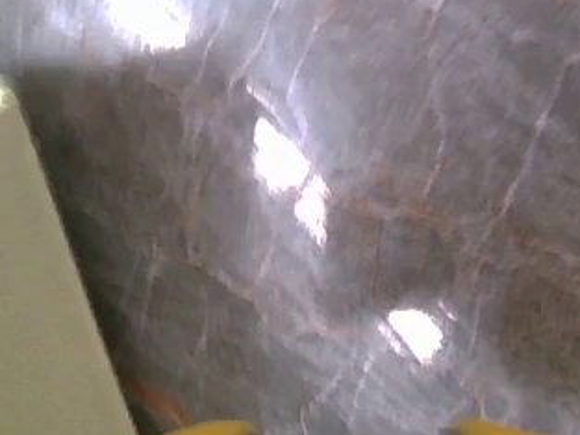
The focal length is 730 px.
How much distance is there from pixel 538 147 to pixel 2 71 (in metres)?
0.08

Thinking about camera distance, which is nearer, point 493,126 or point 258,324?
point 493,126

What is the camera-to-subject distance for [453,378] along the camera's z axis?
105 millimetres

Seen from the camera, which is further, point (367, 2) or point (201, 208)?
point (201, 208)

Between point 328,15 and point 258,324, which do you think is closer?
point 328,15

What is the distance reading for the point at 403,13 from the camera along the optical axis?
0.280 feet

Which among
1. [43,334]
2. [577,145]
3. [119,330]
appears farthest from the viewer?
[119,330]

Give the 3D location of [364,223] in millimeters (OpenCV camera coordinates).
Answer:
(10, 1, 100)

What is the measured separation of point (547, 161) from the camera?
86mm

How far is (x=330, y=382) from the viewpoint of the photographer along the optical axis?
0.374 feet

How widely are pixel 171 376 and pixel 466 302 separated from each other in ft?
0.18

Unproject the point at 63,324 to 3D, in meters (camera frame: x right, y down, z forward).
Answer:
(-0.032, 0.015, 0.108)

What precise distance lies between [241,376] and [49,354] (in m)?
0.03

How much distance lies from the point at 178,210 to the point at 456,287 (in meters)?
0.04

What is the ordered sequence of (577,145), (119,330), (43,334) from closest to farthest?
1. (577,145)
2. (43,334)
3. (119,330)

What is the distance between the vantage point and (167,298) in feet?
0.39

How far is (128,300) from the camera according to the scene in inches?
4.86

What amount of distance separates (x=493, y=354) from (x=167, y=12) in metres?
0.07

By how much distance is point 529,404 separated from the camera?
10.2 centimetres

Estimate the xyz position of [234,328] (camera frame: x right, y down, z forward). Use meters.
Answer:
(-0.009, 0.018, 0.117)

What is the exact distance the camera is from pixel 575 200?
0.09 metres

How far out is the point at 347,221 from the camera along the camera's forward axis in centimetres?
10.1

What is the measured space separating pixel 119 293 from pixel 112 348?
0.01 metres
